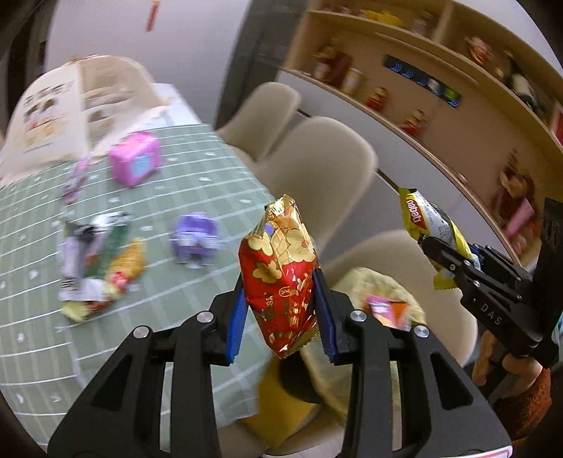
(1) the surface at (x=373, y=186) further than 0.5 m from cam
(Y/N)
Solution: Y
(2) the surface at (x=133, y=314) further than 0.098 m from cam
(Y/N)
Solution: Y
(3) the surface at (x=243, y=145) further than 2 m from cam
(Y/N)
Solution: N
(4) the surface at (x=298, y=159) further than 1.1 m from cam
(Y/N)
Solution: N
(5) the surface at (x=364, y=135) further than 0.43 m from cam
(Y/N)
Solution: Y
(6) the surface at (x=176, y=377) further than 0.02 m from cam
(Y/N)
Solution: Y
